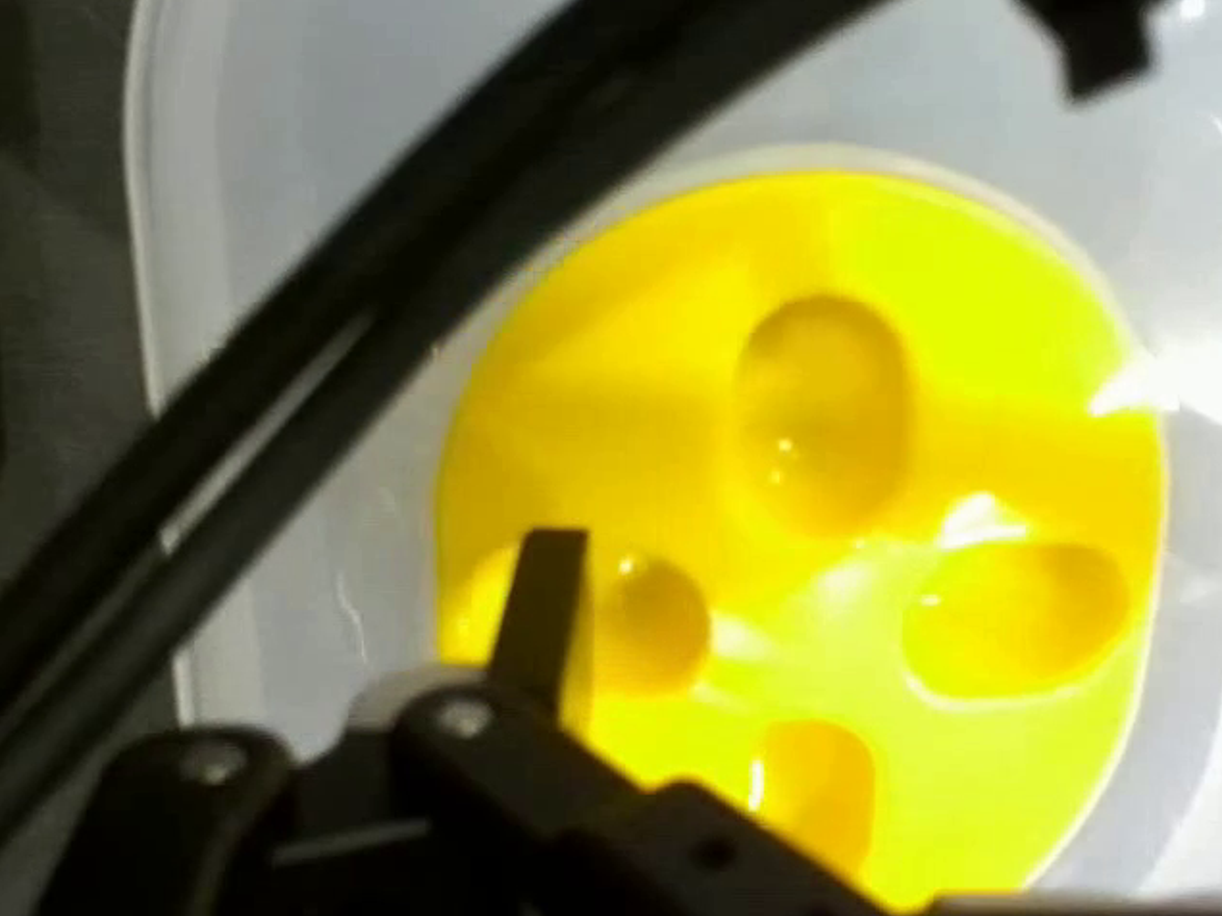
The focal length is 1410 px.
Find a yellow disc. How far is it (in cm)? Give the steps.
Pixel: (789, 395)
Opposite edges: (499, 335), (1143, 657)
Span in the image = sqrt((1143 - 499)^2 + (657 - 335)^2) = 720 px
True span: about 9.0 cm
Depth = focal length * true span / span in the image = 1410 * 9.0 / 720 = 17.6 cm
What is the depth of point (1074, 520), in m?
0.172
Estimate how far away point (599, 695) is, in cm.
17.5
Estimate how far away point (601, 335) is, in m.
0.165
